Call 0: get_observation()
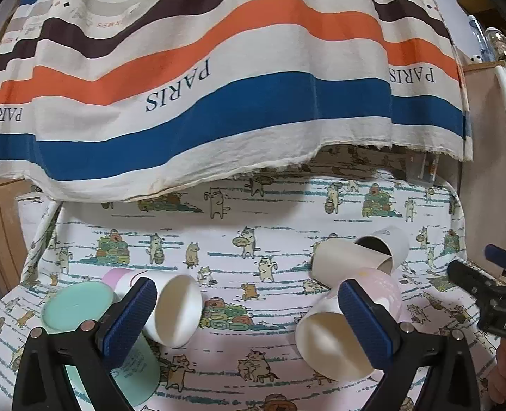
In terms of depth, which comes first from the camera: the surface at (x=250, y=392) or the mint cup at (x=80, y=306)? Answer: mint cup at (x=80, y=306)
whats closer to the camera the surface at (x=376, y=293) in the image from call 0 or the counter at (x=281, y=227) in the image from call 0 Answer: surface at (x=376, y=293) in the image from call 0
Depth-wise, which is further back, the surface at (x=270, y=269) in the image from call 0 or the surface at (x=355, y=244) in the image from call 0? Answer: surface at (x=270, y=269) in the image from call 0
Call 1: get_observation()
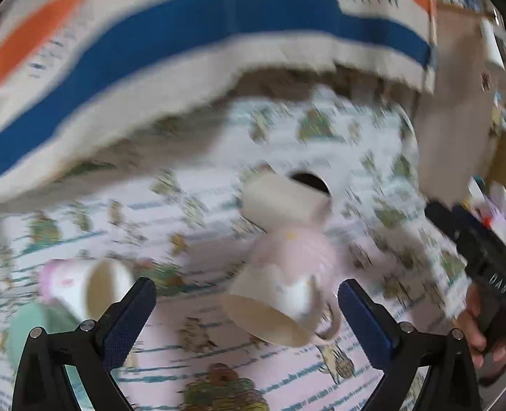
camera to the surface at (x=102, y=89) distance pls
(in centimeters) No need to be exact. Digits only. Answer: 13
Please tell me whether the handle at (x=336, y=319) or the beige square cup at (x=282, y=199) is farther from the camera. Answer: beige square cup
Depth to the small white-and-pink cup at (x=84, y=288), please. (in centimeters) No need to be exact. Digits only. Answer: 13
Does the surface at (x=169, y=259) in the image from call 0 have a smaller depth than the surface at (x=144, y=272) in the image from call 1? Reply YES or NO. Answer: NO
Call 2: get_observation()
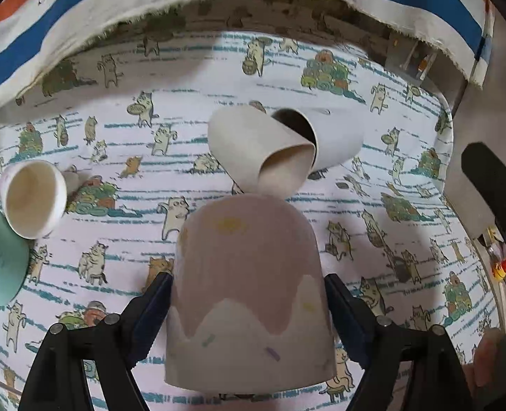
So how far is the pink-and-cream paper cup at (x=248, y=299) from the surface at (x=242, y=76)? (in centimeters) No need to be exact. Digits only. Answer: 26
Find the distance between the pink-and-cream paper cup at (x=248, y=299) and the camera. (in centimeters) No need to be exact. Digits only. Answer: 7
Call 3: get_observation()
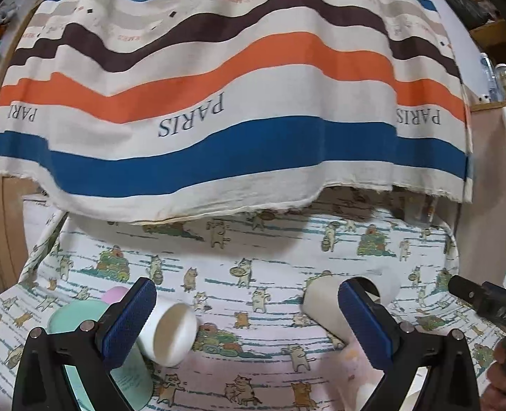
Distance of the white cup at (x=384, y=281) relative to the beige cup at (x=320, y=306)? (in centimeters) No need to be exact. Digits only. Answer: 12
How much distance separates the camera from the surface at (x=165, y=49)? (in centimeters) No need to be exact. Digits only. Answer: 28
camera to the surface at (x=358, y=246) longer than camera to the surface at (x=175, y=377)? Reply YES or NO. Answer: YES
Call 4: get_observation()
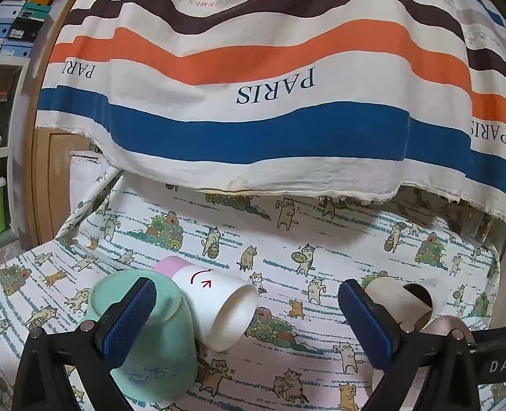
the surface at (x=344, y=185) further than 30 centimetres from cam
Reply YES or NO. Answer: NO
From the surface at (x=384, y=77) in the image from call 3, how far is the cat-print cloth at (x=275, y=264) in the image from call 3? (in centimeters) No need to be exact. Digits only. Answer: 39
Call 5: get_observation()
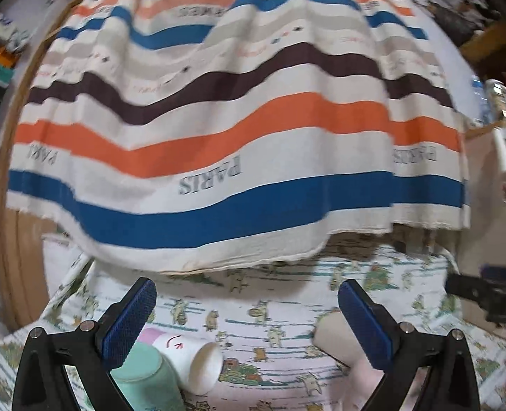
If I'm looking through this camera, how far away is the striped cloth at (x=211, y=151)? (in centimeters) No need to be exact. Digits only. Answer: 38
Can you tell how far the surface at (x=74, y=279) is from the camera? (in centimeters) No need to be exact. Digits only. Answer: 31
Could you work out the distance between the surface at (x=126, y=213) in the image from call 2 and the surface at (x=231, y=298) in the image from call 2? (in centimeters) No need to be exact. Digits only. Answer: 17
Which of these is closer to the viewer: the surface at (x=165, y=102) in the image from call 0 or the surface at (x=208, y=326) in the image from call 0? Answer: surface at (x=208, y=326) in the image from call 0
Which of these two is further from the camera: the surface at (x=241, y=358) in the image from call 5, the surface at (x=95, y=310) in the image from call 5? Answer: surface at (x=95, y=310) in the image from call 5
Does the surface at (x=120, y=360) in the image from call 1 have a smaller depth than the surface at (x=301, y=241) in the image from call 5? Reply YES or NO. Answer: YES
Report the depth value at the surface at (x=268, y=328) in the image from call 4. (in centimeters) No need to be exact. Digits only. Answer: 23
